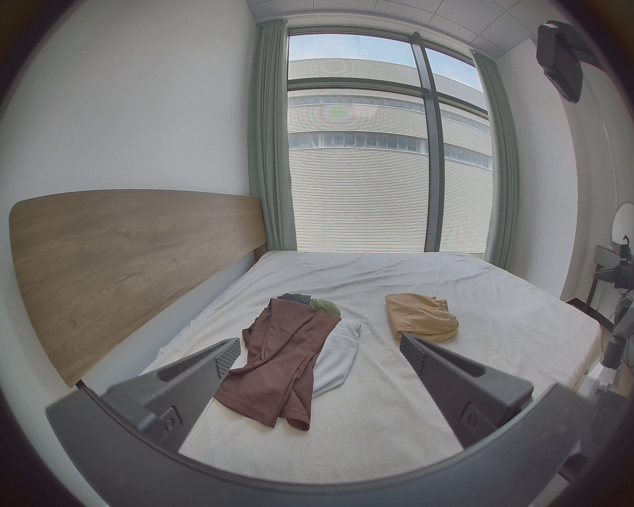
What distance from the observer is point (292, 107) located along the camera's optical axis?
1316 mm

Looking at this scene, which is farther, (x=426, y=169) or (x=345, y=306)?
(x=426, y=169)

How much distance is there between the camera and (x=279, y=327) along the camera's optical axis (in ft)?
1.574

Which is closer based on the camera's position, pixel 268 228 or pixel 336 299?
pixel 336 299

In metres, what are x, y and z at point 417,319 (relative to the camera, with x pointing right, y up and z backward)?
(0.325, -0.209, -0.484)

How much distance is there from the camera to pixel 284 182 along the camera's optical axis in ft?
4.340

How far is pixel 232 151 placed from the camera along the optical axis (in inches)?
40.10

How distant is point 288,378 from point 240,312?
0.370 m

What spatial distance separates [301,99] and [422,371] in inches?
77.79

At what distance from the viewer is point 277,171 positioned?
1290 millimetres

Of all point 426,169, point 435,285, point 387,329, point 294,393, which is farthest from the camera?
point 426,169

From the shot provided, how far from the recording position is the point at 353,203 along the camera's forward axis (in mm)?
1521

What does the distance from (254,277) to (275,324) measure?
495 millimetres

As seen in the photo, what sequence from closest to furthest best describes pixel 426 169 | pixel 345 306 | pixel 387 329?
pixel 387 329, pixel 345 306, pixel 426 169

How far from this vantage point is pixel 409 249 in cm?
161.3

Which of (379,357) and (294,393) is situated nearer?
(294,393)

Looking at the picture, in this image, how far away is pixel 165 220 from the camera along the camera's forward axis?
47.4 cm

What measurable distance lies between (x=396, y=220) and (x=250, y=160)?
1427 millimetres

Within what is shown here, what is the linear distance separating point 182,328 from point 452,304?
1106mm

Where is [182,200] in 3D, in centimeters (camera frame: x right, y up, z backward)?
(-53.2, 21.1, -55.3)

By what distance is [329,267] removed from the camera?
110.9 cm

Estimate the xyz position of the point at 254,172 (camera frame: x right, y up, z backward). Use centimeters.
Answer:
(-52.5, 69.3, -131.5)

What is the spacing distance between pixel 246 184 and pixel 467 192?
6.883 feet
